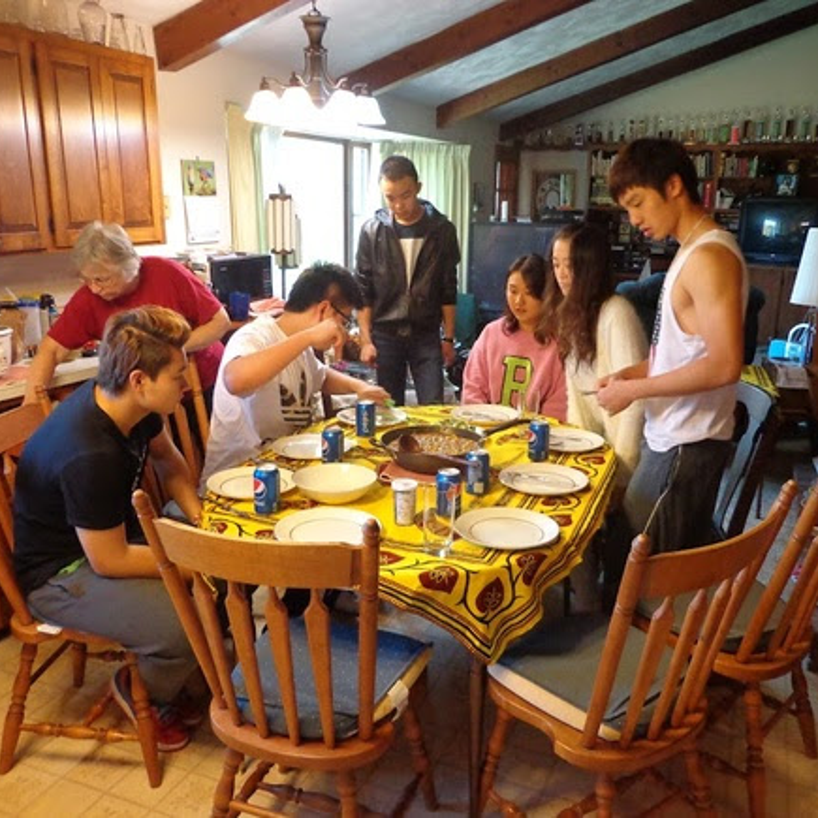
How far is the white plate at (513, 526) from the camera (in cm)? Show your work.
Opposite edges: (454, 528), (560, 528)
True span ≈ 22.2 cm
Apparent span = 560 - 454 = 106 px
Focal length ≈ 780 px
Depth = focal length × true span / apparent span = 780 × 22.2 / 106 = 163.4 cm
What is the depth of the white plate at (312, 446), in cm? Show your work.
Opposite edges: (269, 445), (356, 445)
True span ≈ 23.8 cm
Apparent span = 356 - 269 = 87 px
Depth = focal length × true span / apparent span = 780 × 23.8 / 87 = 213.4 cm
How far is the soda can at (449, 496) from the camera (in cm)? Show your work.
Opposite edges: (454, 467), (454, 519)
True span ≈ 11.1 cm
Apparent span = 519 - 467 = 52 px
Depth = focal length × true span / apparent span = 780 × 11.1 / 52 = 166.5 cm
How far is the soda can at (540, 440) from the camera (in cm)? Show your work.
Opposite edges: (540, 419), (537, 462)
True span ≈ 11.2 cm
Apparent span = √((540 - 537)² + (462 - 419)²) = 43 px
Depth = focal length × true span / apparent span = 780 × 11.2 / 43 = 203.2 cm
